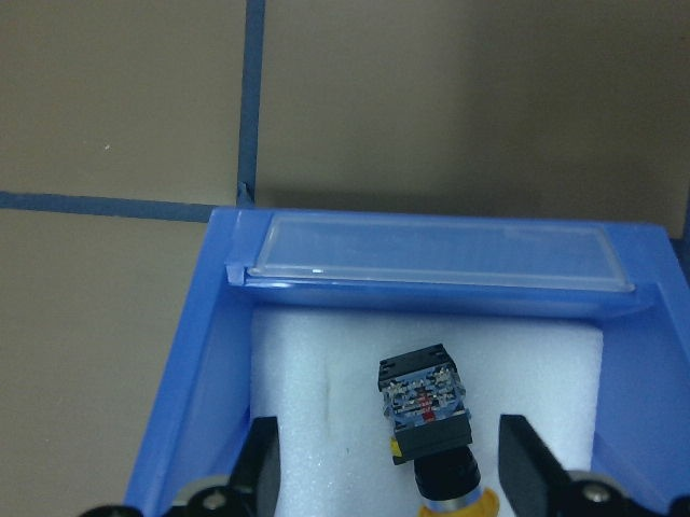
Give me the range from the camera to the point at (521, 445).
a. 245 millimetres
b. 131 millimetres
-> b. 131 millimetres
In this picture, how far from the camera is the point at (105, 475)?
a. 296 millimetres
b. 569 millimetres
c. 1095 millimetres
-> a. 296 millimetres
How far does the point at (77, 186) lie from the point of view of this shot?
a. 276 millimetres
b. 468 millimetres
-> a. 276 millimetres
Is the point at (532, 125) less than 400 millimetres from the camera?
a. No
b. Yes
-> b. Yes
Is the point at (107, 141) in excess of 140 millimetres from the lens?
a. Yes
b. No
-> a. Yes
